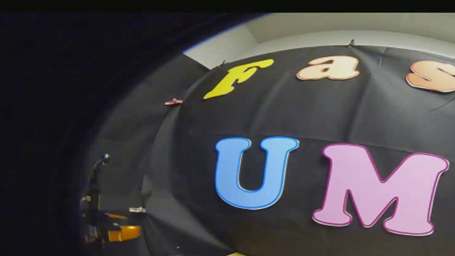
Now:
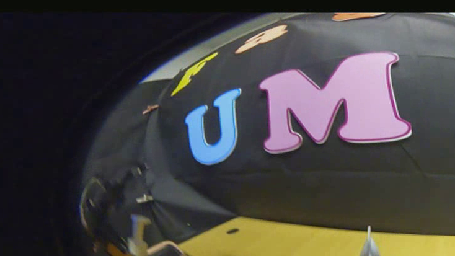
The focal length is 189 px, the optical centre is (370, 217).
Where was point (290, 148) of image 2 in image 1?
[339, 224]
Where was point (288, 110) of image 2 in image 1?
[348, 191]
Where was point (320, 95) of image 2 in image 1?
[380, 187]
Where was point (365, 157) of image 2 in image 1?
[395, 242]
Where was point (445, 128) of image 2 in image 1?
[452, 230]
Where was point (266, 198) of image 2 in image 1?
[293, 252]
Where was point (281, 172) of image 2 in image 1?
[319, 236]
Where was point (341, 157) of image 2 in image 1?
[375, 238]
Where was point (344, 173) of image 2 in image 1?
[376, 250]
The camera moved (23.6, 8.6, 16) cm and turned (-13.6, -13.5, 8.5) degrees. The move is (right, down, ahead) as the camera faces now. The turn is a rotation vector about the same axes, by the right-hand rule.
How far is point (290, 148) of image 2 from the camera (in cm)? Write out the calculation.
Match in image 1: (339, 224)
Lens distortion: too large to triangulate
Depth: about 42.6 cm
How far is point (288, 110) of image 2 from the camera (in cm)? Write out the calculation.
Match in image 1: (348, 191)
Lens distortion: too large to triangulate
Depth: about 35.5 cm
